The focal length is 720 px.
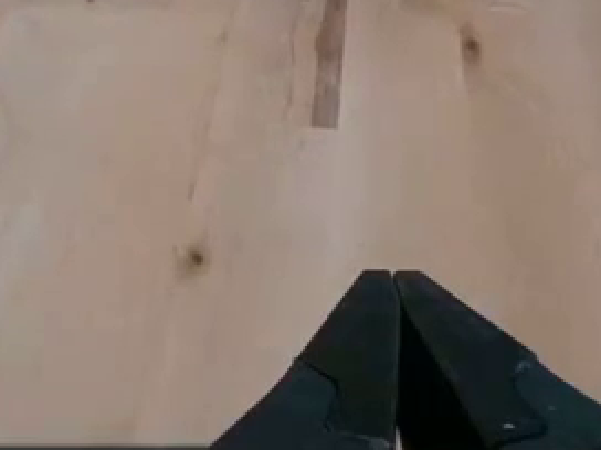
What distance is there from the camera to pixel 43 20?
11.14 inches

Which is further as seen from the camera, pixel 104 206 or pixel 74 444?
pixel 104 206

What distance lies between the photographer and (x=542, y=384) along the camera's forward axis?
7.0cm

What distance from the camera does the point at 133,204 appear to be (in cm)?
23.3

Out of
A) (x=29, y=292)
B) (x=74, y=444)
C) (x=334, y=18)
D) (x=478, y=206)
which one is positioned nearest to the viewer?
(x=74, y=444)

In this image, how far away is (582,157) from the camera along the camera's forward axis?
0.834 feet

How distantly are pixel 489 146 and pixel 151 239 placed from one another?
123mm

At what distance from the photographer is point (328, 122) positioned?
0.848 feet

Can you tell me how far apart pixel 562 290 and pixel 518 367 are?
160 mm

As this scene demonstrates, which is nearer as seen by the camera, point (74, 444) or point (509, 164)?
point (74, 444)

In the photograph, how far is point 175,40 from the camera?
28.0 cm

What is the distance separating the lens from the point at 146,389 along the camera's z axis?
7.76 inches

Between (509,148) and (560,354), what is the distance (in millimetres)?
80

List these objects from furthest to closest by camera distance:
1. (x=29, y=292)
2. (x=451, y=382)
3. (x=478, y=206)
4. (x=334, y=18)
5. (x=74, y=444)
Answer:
(x=334, y=18), (x=478, y=206), (x=29, y=292), (x=74, y=444), (x=451, y=382)

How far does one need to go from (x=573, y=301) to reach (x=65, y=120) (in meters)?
0.18

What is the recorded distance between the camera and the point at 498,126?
0.857ft

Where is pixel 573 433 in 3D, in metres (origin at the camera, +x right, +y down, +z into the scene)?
(0.023, 0.018, 0.061)

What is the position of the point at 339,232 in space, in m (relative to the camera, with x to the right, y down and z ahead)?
(0.013, 0.002, 0.230)

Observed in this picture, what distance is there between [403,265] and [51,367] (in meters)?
0.11

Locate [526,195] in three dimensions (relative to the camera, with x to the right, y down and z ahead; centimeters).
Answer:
(7.8, -1.0, 24.3)

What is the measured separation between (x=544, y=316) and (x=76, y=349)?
0.14 metres

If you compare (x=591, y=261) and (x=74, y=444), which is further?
(x=591, y=261)

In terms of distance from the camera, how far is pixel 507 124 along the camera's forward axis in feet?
0.86
